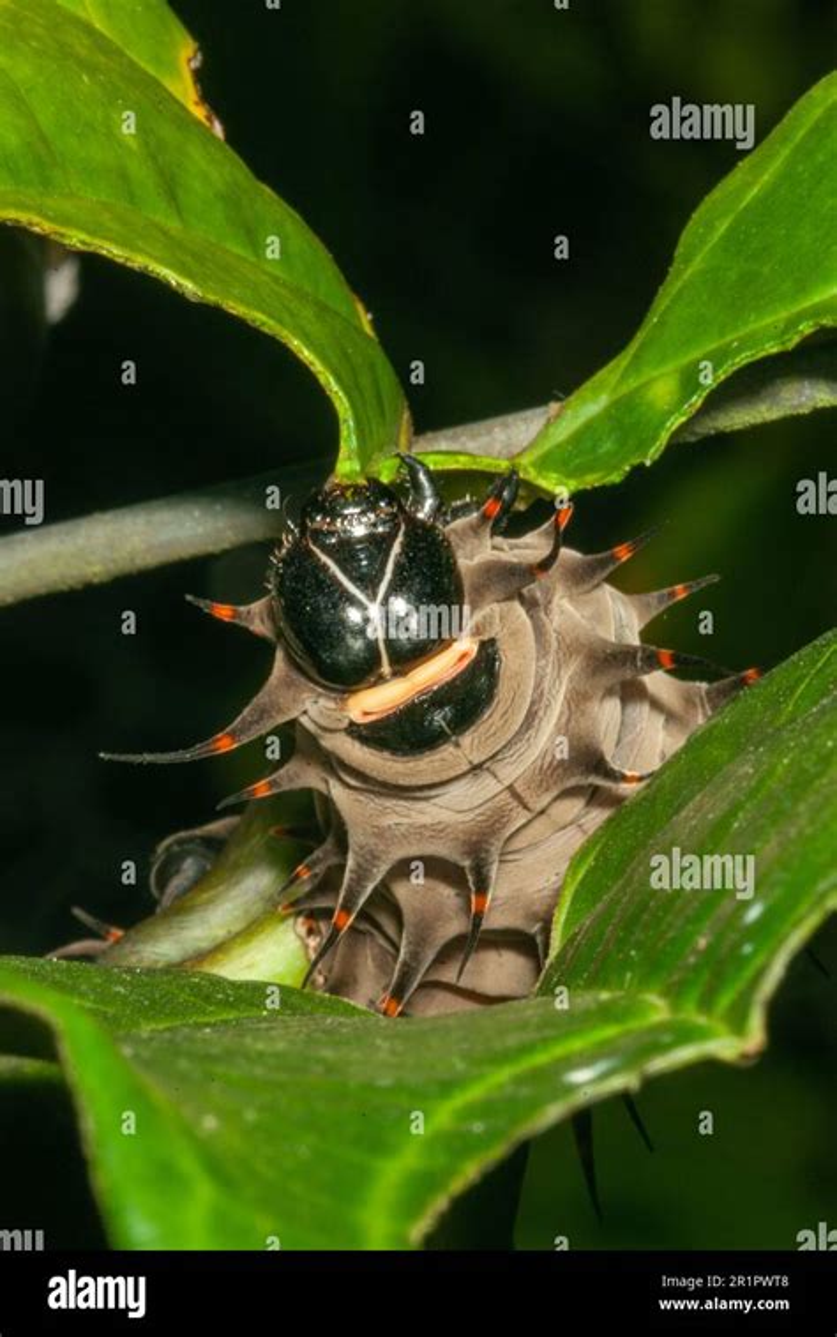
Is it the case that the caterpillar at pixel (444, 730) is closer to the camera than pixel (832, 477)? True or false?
true
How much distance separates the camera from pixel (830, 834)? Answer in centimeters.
7.6cm
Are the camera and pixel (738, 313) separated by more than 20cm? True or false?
false
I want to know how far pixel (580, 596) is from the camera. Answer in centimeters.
10.0cm
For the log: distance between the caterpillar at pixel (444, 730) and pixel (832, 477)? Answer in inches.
1.5in
